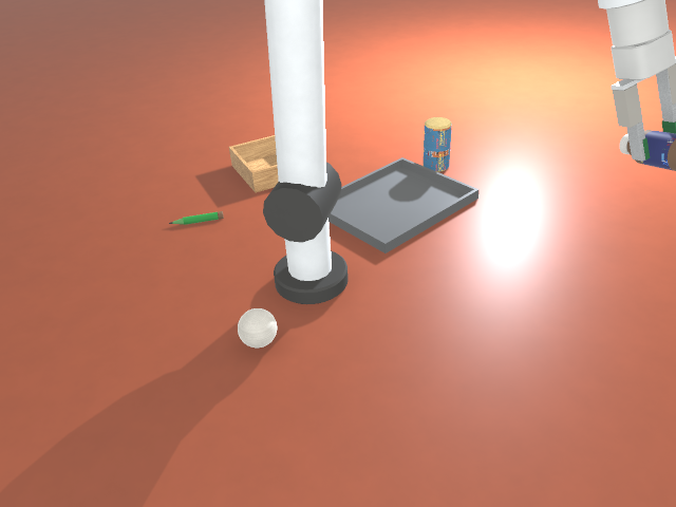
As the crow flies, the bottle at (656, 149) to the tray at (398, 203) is 64cm.
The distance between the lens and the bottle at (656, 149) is 82cm.
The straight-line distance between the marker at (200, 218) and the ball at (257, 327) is 46cm.
